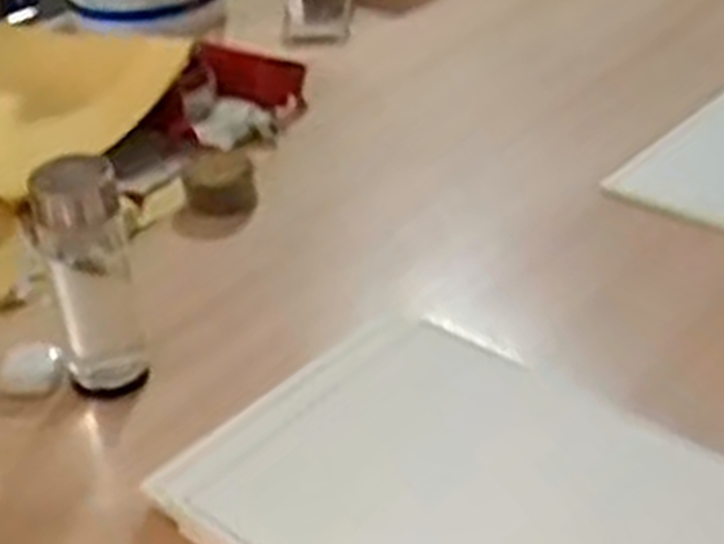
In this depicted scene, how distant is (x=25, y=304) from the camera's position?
1.045 m

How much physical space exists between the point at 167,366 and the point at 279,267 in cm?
14.4

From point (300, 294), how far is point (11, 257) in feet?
0.901

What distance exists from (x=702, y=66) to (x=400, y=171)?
582 millimetres

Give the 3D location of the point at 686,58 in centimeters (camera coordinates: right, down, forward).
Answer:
(40.4, -26.9, 157.1)

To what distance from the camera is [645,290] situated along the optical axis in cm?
107.0

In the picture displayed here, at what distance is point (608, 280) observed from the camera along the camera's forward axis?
1.086 m

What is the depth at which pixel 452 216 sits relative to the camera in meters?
1.142

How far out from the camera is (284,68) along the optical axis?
1324 mm

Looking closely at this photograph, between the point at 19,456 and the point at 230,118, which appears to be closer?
the point at 19,456

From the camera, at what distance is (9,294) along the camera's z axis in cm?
106.0

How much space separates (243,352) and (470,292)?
8.87 inches

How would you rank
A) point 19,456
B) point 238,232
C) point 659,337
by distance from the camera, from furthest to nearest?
point 238,232
point 659,337
point 19,456

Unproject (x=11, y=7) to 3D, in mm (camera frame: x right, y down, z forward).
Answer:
(-826, -623, 2800)

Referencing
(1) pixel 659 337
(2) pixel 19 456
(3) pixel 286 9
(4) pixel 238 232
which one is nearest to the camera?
(2) pixel 19 456

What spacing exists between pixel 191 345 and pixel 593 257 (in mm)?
384

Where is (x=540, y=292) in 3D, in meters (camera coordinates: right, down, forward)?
(0.156, 0.017, 1.108)

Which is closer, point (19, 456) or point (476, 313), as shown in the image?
point (19, 456)

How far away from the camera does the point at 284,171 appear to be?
3.847 feet

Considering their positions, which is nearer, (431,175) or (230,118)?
(431,175)

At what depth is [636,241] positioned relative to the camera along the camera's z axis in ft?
3.579

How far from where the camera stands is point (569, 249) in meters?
1.108

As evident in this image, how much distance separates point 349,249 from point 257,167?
0.121m
